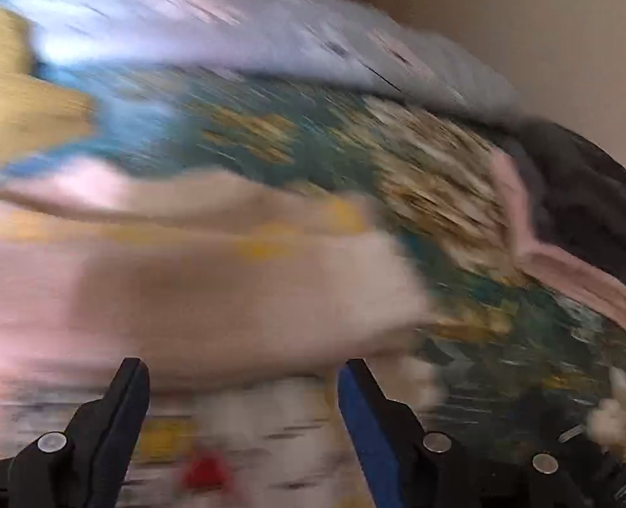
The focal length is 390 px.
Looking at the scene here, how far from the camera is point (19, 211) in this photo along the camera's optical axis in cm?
18.5

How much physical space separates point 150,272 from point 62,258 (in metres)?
0.050

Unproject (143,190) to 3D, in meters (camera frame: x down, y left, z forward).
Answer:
(-0.040, 0.105, 0.228)

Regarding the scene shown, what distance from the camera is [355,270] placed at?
243mm

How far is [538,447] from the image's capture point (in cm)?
23.3

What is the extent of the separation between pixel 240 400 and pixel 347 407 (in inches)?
3.36

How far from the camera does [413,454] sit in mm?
76

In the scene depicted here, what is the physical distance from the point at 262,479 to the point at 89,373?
0.307 feet

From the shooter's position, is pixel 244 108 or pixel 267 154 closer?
pixel 267 154

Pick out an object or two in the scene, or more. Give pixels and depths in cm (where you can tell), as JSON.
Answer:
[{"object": "pink garment", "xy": [217, 274], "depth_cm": 20.5}, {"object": "floral blanket", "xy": [466, 185]}]

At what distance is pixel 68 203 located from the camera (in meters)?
0.202

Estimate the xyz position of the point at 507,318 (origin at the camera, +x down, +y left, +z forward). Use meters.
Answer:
(0.052, -0.168, 0.303)

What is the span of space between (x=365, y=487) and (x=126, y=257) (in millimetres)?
170

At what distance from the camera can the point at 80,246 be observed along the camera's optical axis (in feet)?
0.606

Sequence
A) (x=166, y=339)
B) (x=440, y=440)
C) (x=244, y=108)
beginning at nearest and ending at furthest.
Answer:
(x=440, y=440) < (x=166, y=339) < (x=244, y=108)

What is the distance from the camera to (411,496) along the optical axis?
67mm

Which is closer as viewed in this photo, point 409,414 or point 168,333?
point 409,414

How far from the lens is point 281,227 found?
9.96 inches
